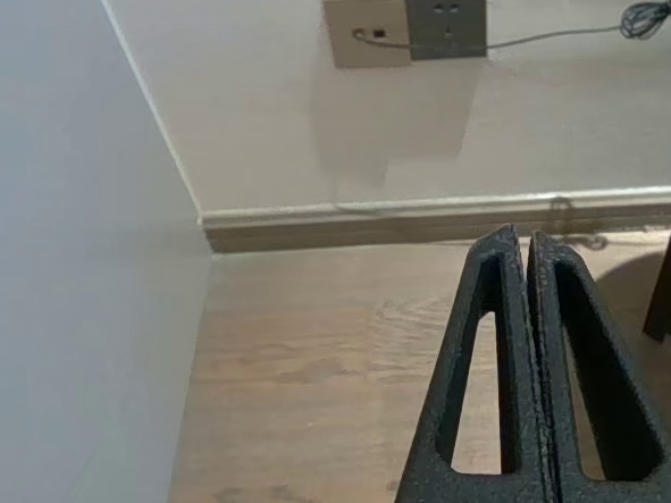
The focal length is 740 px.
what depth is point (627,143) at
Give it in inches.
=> 36.5
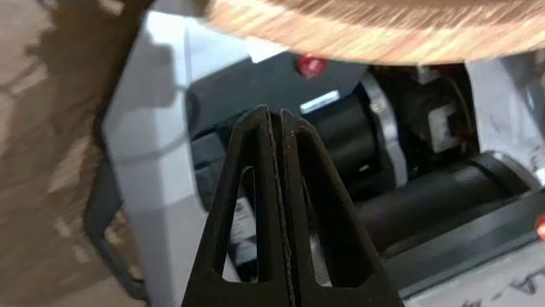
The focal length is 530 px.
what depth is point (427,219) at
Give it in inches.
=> 15.1
